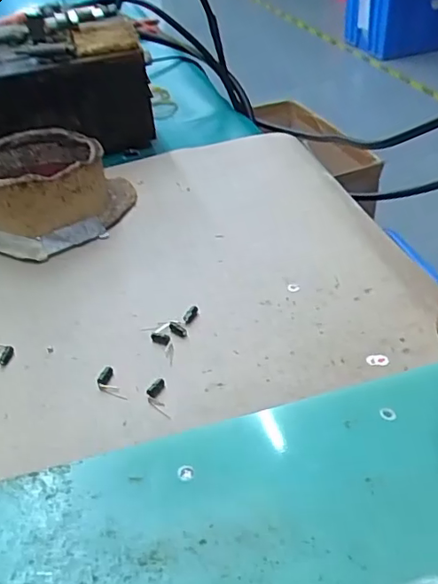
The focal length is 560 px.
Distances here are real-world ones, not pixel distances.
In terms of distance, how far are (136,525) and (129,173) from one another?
290 millimetres

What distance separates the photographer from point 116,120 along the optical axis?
414 mm

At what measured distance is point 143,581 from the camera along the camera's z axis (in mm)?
133

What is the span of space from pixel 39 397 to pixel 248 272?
0.125 m

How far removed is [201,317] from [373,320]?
0.081 metres

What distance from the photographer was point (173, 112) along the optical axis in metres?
0.487

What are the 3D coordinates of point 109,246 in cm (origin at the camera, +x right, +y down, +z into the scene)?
(-6.5, -2.7, 32.9)

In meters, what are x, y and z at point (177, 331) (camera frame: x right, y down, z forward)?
(-0.020, 0.019, 0.264)

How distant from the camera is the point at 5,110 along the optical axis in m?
0.389

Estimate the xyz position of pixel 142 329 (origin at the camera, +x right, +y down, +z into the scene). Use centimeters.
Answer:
(-3.7, 1.8, 26.7)

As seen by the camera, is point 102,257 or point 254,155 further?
point 254,155

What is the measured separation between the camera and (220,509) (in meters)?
0.150

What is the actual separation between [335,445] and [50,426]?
0.387 ft

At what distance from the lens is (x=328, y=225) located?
1.073 ft

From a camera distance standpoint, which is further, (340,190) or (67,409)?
(340,190)

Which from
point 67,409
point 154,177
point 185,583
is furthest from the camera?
point 154,177

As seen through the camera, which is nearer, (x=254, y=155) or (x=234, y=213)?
(x=234, y=213)

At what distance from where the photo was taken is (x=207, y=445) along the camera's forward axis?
168 millimetres

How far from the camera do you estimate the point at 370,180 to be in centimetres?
118.2

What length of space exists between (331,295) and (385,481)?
12.7 cm

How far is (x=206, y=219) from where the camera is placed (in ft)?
1.120

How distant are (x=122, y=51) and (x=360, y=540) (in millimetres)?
349

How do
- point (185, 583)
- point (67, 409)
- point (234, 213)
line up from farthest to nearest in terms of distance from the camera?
1. point (234, 213)
2. point (67, 409)
3. point (185, 583)
